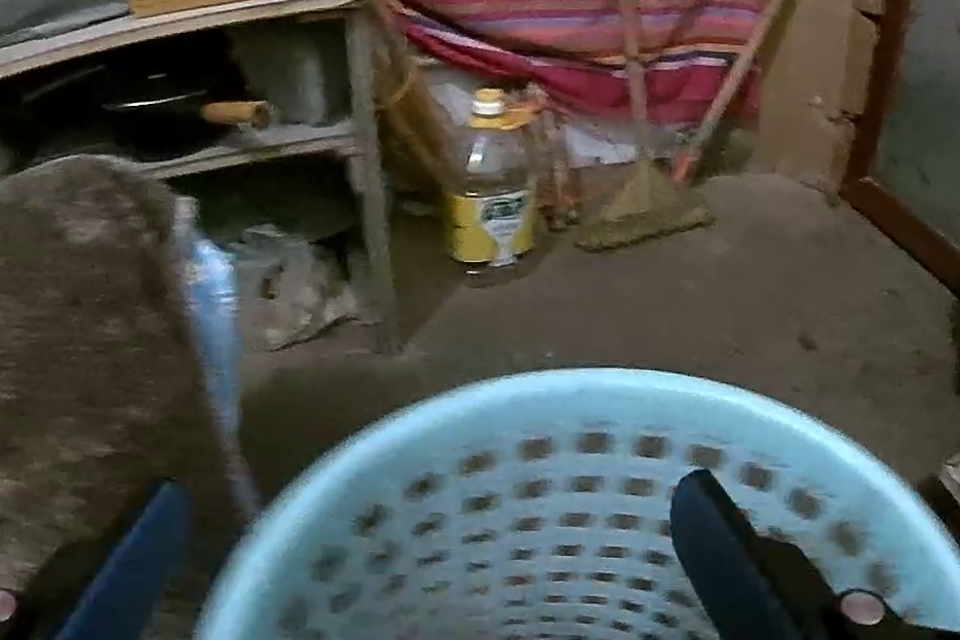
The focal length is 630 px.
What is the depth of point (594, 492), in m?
0.253
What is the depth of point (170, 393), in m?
0.272
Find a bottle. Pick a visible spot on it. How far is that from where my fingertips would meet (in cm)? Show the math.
Where the fingertips would meet: pixel (431, 469), depth ≈ 12.9 cm
Bottle: pixel (494, 202), depth ≈ 104.1 cm
Ahead = object depth - fingertip depth = 104.1 - 12.9 = 91.2 cm
Right of the fingertips ≈ 11.3 cm
Down from the fingertips ≈ -19.0 cm
Straight-line distance = sqrt(ahead^2 + right^2 + down^2) = sqrt(91.2^2 + 11.3^2 + (-19.0)^2) = 93.8 cm
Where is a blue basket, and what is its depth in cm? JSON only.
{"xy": [494, 513], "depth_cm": 25.2}
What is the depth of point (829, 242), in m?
1.206
